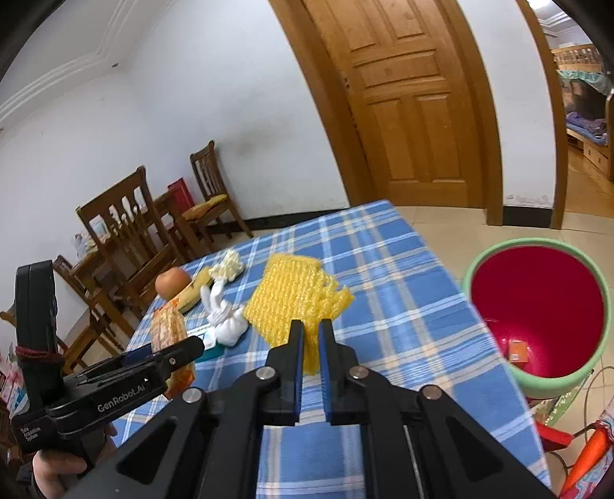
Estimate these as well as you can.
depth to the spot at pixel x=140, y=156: 2.40 meters
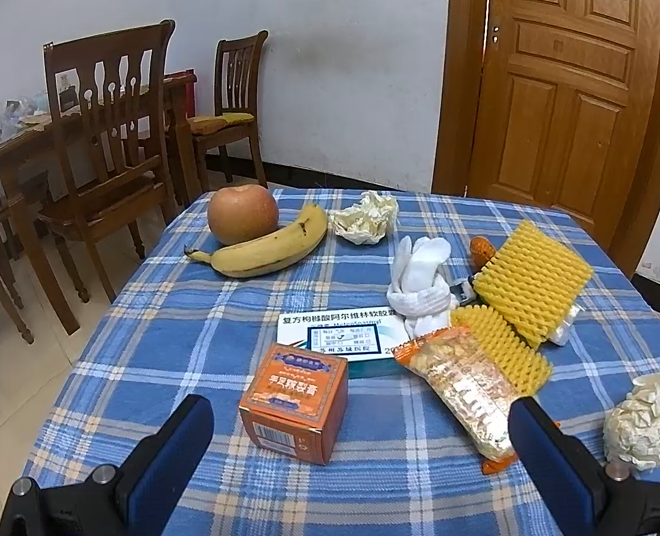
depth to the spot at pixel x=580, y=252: 0.36 meters
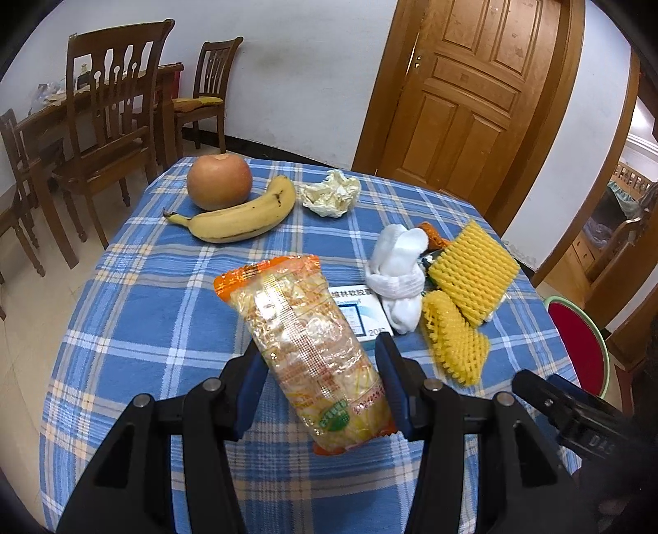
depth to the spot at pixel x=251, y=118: 1.46 meters
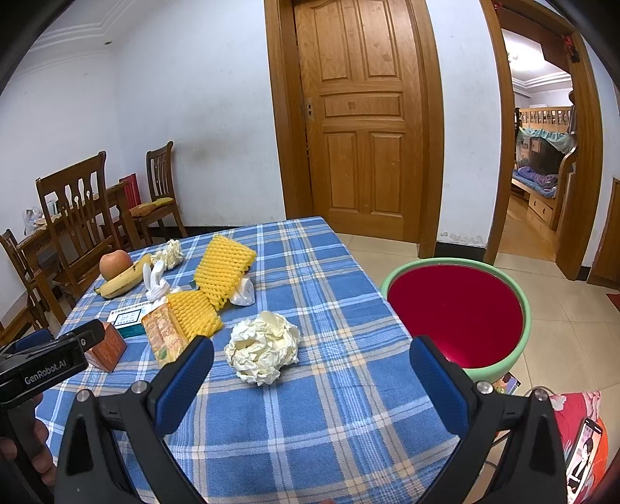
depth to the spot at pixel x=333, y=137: 1.41 meters
